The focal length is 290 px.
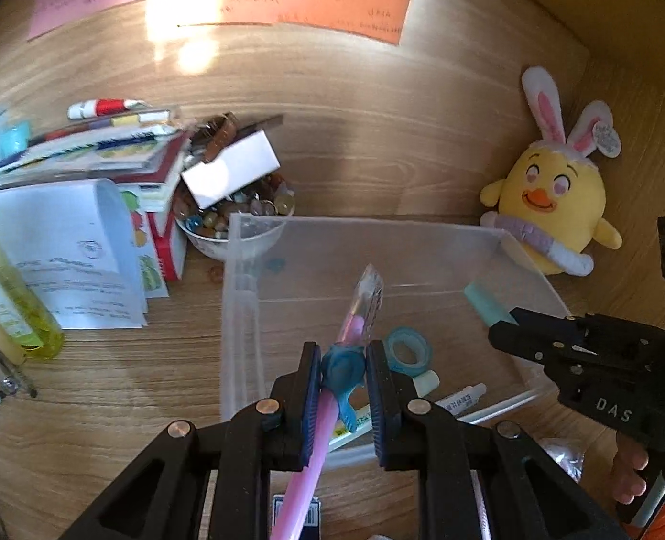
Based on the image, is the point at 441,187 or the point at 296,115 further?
the point at 441,187

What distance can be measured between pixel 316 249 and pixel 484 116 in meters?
0.282

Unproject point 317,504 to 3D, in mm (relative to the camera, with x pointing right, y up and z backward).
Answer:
(-11, -137, -132)

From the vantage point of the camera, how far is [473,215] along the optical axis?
420 millimetres

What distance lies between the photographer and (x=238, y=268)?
0.172 m

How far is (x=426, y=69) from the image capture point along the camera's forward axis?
9.80 inches

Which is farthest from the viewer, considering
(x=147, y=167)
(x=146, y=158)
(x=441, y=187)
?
(x=441, y=187)

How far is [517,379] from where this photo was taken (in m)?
0.217

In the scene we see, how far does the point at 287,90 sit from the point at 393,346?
246 mm

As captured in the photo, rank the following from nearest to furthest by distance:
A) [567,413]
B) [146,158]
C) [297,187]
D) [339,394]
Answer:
1. [339,394]
2. [146,158]
3. [567,413]
4. [297,187]

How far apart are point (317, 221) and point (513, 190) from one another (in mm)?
281

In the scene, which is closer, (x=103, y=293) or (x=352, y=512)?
(x=352, y=512)

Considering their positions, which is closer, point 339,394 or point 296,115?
point 339,394

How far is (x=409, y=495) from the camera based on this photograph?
5.65 inches

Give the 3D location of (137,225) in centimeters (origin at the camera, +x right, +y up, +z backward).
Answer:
(-14.0, 3.3, -17.7)

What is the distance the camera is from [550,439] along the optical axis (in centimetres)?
17.0

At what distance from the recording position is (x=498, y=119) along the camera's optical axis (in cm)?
30.6

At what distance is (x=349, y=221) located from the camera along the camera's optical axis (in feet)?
0.705

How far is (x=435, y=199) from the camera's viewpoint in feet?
1.255

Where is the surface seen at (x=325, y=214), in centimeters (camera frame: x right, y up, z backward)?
(-0.9, 6.7, -35.0)

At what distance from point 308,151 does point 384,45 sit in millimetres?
139

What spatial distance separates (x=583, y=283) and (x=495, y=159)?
0.235m

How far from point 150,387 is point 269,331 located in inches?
4.09
